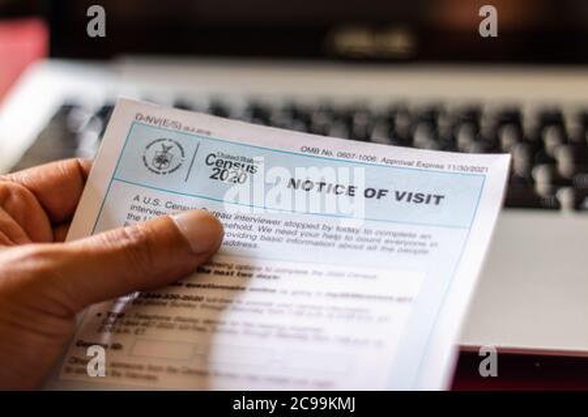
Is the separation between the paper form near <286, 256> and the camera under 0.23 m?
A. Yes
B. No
B
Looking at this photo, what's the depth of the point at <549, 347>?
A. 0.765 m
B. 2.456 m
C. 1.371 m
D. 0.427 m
D
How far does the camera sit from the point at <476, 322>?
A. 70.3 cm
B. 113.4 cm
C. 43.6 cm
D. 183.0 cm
C
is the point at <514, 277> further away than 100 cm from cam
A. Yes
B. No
B
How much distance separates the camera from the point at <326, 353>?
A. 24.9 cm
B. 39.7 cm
B
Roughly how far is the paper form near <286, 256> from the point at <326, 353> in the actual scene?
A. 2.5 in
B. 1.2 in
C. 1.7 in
C
